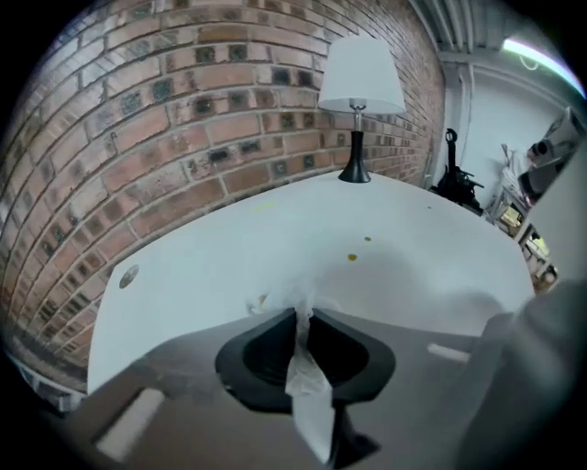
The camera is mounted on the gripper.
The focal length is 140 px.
Give the depth of the point at (408, 182) relative to the camera. In meters, please. Answer: 1.011 meters
What is the depth value of the point at (212, 154)? In meters, please. Answer: 0.244 meters
Give me the direct distance from the point at (362, 282) to the point at (212, 154). In meters, please. Answer: 0.356 meters
Looking at this photo, what's the depth of the point at (226, 162)? In meters, please. Answer: 0.271 meters
Need to know if the point at (279, 251) is further from the camera than the point at (241, 209). Answer: No
